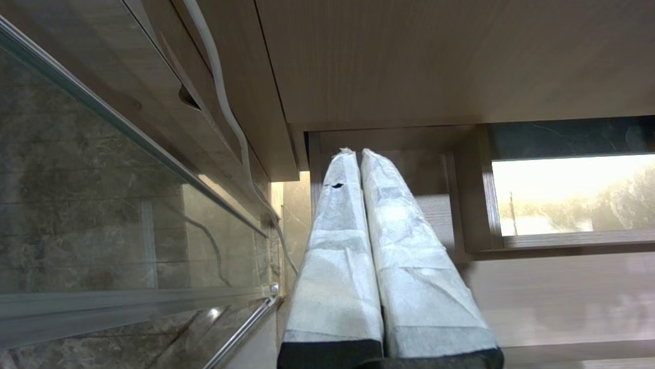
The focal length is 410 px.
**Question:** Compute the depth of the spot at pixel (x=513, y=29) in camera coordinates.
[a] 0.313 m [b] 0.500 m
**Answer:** a

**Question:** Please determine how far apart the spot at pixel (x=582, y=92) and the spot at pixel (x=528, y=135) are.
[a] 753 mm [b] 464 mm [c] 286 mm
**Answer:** c

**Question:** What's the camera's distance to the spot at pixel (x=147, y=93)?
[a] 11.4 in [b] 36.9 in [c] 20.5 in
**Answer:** a

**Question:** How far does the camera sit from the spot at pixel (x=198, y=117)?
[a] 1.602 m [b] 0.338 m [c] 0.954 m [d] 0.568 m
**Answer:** b

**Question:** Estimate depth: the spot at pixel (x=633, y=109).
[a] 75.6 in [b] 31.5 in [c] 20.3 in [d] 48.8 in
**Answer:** c

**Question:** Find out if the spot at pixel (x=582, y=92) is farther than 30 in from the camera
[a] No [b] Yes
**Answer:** a

